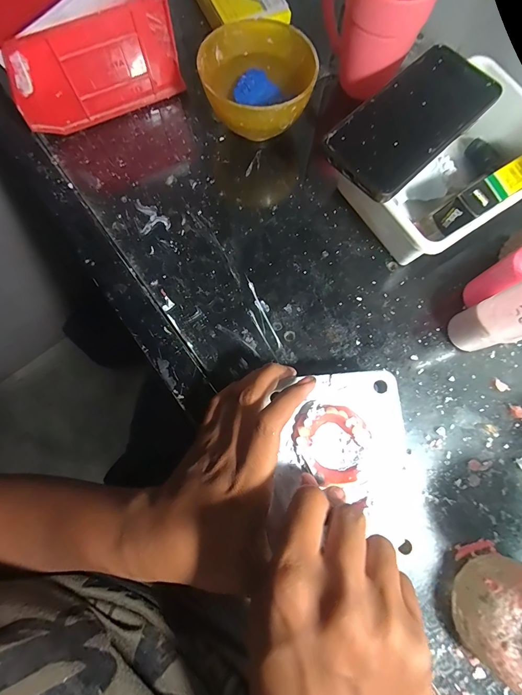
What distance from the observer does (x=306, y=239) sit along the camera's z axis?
0.334 meters

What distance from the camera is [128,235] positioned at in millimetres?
328

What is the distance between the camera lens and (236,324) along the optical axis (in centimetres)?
31.2

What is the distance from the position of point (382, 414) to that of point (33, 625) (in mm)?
272

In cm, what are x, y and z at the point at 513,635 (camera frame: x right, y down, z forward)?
(16.6, 18.9, 21.5)

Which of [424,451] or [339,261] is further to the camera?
[339,261]

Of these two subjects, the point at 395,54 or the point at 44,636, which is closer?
the point at 44,636

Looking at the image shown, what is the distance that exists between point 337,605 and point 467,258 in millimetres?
334

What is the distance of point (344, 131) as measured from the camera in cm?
27.9

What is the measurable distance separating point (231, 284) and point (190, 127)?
190 mm

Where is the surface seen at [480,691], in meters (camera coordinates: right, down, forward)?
(0.166, 0.260, 0.248)

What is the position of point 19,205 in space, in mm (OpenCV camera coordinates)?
(-444, -262, 602)

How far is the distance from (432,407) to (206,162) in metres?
0.336

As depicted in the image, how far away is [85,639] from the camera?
212mm

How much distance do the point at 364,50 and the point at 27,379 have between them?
1.115m

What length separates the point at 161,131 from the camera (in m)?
0.359

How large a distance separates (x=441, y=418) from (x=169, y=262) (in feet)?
0.968

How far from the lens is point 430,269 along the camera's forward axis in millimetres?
332

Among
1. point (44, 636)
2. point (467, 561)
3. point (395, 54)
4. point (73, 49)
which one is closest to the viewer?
point (44, 636)

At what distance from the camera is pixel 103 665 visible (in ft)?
0.671

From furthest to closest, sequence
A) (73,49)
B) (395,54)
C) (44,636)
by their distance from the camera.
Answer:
1. (395,54)
2. (73,49)
3. (44,636)

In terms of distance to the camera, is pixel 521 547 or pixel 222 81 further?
pixel 222 81

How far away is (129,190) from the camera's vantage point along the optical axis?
1.113ft
